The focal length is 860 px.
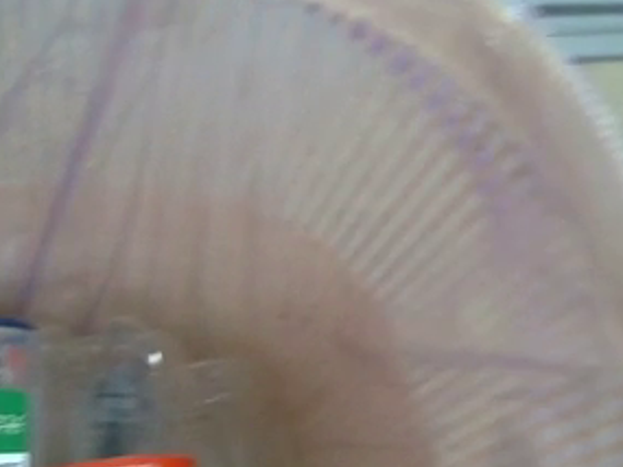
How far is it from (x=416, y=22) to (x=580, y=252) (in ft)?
0.205

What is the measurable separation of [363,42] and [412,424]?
116mm

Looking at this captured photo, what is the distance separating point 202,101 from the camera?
0.222 m

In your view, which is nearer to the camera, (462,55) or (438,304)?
(462,55)

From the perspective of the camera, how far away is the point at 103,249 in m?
0.281

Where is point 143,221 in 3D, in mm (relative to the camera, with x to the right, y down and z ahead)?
(-53, -4, 269)

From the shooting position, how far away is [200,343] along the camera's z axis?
327 millimetres

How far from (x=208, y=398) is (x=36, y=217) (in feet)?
0.322

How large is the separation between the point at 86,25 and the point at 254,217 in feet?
0.296

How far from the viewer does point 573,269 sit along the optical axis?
18.8 centimetres

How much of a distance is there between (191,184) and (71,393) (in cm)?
7.6

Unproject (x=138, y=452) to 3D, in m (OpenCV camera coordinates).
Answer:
(-0.055, 0.070, 0.266)

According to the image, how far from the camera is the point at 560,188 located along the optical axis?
0.189 metres

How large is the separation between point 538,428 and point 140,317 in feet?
0.539

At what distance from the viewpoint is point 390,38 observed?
0.200 metres

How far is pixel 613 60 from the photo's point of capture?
66.0 centimetres

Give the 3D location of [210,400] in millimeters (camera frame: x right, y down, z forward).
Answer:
(-38, 63, 314)

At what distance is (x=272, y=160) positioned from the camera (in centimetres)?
24.1

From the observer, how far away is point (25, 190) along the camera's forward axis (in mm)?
244

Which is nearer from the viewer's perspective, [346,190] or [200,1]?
[200,1]
